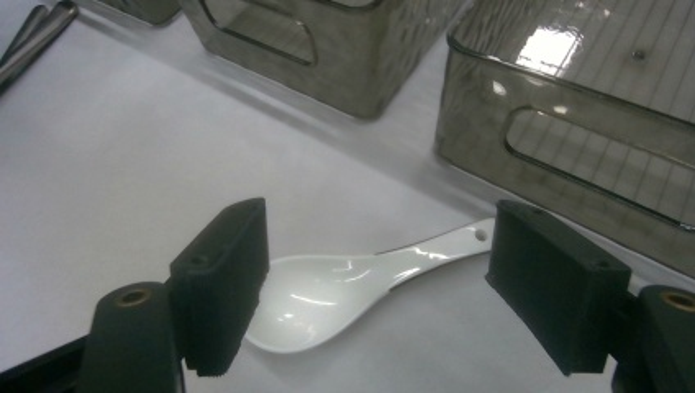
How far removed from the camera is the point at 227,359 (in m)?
0.072

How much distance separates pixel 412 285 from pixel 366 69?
0.110 metres

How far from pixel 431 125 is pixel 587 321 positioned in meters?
0.160

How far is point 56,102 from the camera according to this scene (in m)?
0.254

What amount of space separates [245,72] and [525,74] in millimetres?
187

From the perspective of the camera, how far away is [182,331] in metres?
0.067

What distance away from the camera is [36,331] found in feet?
0.582

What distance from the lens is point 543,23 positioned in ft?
0.794

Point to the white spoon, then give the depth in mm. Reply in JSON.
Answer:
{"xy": [345, 287], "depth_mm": 168}

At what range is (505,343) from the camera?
0.156 meters

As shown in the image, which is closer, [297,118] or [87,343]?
[87,343]

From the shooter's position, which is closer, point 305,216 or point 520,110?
point 520,110

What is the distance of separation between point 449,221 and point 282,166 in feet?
0.326

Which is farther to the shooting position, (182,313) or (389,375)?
(389,375)

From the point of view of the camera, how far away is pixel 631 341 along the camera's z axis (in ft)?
0.207

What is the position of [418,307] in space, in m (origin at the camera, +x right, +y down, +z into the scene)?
(0.033, 0.052, 0.166)

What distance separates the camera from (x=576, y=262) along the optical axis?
6.9 cm

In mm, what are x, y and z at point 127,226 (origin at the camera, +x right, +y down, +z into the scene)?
(-125, 17, 201)
